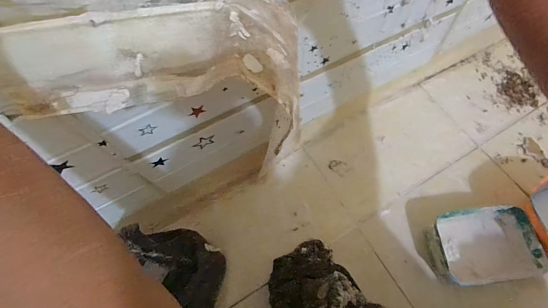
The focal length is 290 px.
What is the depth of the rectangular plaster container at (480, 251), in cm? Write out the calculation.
Opposite edges: (426, 253), (538, 238)
Physical span ≈ 23.9 cm
Apparent span = √((538 - 426)² + (253 - 238)²) = 113 px
Distance = focal length × physical span / apparent span = 290 × 23.9 / 113 = 61.3 cm
